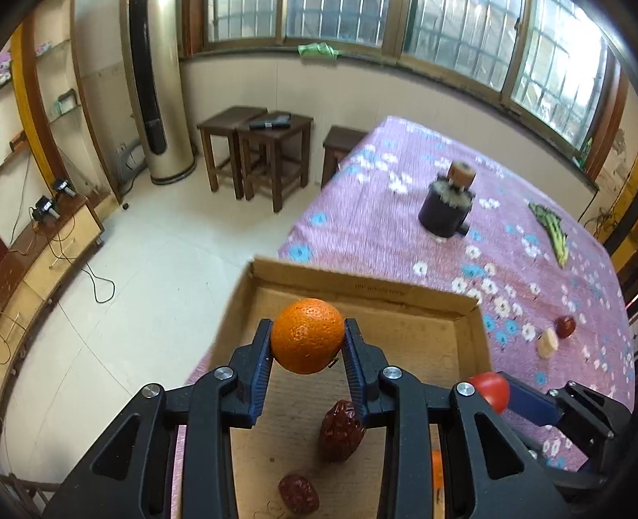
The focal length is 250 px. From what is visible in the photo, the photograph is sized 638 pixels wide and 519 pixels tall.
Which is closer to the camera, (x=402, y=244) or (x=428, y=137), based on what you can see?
(x=402, y=244)

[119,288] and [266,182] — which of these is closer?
[119,288]

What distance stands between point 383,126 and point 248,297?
508 millimetres

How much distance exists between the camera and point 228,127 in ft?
3.525

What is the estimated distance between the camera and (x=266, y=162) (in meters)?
1.471

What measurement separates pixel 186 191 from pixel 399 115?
138.6 cm

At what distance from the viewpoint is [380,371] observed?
0.257 feet

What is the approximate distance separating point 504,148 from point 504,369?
1233mm

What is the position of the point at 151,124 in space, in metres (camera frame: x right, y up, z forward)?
(-1.050, 0.866, 1.134)

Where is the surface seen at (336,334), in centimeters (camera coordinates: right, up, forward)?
(0.8, -3.2, 10.2)

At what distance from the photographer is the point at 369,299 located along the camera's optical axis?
20.0 centimetres

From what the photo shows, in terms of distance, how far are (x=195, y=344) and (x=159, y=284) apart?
38.3 cm

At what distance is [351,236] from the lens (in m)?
0.262

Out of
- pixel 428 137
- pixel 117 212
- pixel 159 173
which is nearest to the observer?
pixel 428 137

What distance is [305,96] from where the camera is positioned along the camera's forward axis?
1.153 meters

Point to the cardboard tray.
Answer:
[359, 285]

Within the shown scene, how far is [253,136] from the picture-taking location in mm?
1059

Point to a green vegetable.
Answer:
(553, 232)

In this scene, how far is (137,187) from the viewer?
1.467 metres
